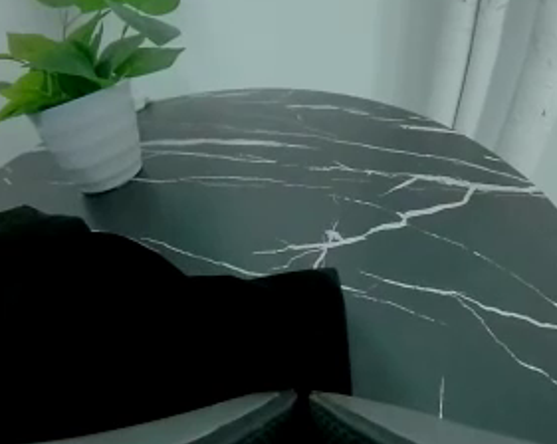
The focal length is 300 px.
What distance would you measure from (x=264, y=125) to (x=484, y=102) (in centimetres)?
42.0

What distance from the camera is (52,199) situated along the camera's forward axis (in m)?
0.303

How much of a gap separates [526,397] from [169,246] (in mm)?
244

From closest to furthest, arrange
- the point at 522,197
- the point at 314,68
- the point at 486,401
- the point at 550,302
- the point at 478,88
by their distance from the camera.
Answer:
the point at 486,401 < the point at 550,302 < the point at 522,197 < the point at 478,88 < the point at 314,68

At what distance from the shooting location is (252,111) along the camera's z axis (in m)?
0.443

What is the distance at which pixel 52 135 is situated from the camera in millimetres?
240

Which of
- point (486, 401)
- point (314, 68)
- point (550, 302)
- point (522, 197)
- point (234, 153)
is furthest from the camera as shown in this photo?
point (314, 68)

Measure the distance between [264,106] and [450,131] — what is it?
0.276m

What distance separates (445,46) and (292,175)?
44.3 centimetres

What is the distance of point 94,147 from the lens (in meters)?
0.262

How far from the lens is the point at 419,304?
159mm

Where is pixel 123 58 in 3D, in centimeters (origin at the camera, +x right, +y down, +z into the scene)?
(-14.8, -15.7, 25.8)

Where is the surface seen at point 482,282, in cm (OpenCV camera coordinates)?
(13.2, 3.7, 16.5)

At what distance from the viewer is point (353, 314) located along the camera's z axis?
15.9 cm

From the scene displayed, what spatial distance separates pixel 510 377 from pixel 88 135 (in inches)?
14.20

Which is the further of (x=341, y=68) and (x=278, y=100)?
(x=341, y=68)

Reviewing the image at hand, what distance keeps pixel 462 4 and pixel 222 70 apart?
0.474 m

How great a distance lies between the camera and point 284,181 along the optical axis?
27.6 centimetres

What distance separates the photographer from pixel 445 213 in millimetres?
223

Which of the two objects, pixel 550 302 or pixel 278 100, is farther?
pixel 278 100

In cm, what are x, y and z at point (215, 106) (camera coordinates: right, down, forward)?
(-10.6, -19.2, 48.4)

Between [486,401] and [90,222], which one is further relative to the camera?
[90,222]

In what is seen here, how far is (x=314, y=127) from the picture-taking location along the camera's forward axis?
1.235 ft
